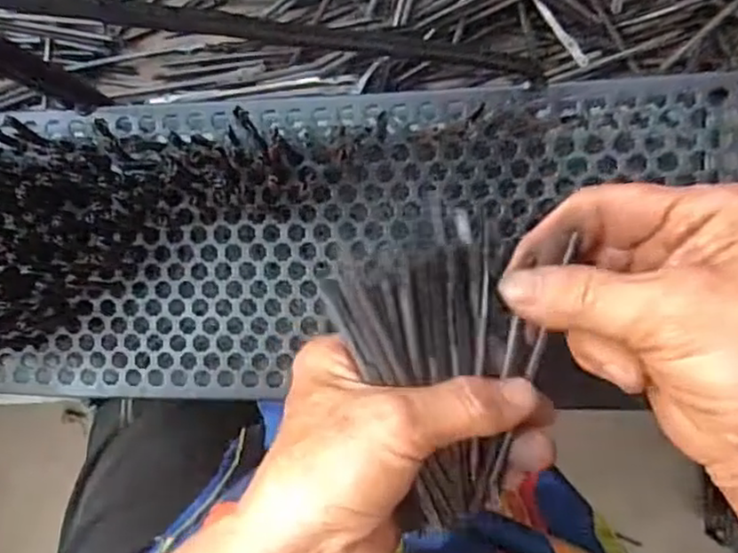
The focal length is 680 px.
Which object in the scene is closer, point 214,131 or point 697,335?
point 697,335

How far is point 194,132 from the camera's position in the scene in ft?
1.037

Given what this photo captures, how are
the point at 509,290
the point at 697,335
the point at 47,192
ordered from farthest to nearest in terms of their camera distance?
the point at 47,192 → the point at 509,290 → the point at 697,335

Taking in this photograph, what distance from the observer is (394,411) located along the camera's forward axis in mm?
240

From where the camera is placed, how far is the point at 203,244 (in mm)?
319

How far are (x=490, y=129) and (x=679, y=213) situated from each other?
0.095 m

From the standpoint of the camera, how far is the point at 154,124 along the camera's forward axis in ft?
1.035

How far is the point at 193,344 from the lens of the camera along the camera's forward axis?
1.060 feet

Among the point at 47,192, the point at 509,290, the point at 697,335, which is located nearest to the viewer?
the point at 697,335

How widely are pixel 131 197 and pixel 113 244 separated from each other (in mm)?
25

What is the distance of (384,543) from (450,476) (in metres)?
0.039

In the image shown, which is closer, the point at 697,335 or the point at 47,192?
the point at 697,335

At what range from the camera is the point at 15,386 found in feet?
1.054

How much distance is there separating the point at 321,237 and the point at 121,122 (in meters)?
0.111

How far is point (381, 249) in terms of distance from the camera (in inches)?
12.72

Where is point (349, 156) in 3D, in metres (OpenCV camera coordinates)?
(-0.012, -0.055, 0.320)

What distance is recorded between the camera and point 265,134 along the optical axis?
317mm

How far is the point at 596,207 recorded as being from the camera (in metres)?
0.268

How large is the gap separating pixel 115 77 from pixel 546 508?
39.1 centimetres

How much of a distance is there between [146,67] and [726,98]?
29.2 centimetres

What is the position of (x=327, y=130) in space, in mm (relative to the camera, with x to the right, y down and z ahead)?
(-22, -67, 319)

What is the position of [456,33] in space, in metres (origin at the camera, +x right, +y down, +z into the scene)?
(0.042, -0.129, 0.383)
